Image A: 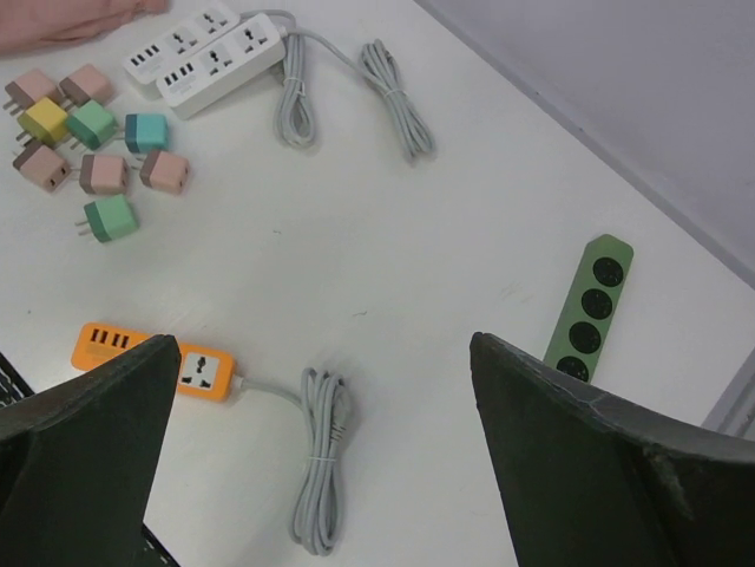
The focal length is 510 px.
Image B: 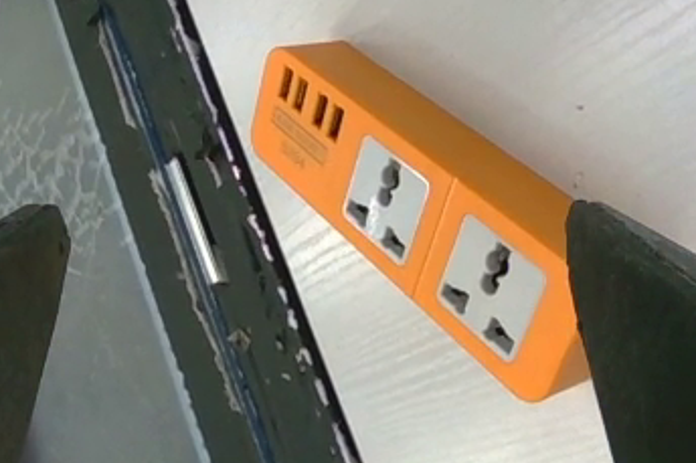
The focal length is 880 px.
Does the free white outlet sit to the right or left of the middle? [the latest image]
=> Right
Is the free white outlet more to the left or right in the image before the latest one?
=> Left
